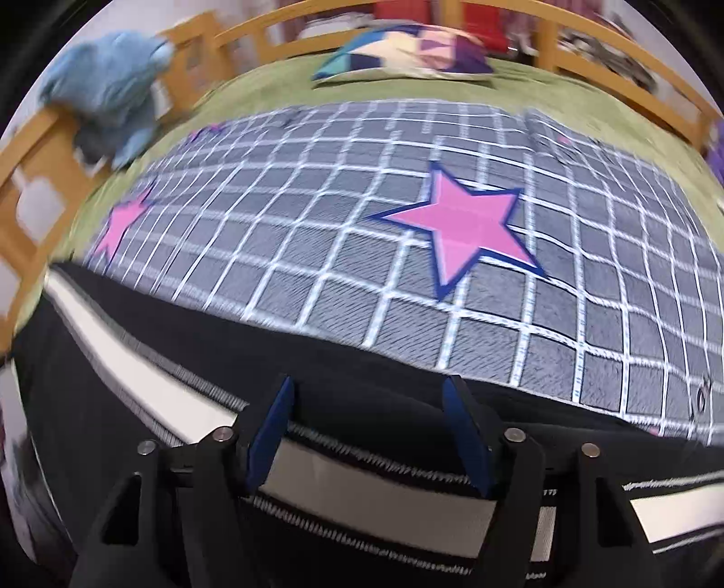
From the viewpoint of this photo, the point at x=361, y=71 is 390mm away.
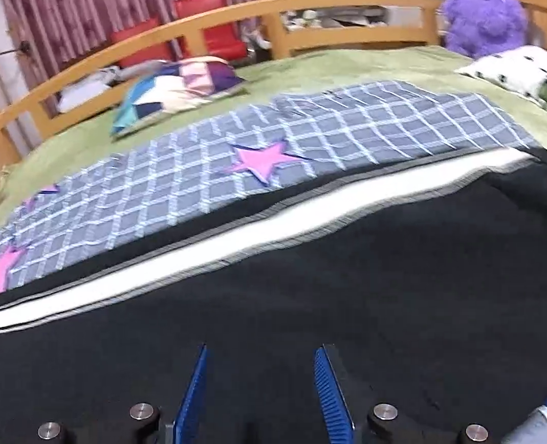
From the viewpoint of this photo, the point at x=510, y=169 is 248mm away.
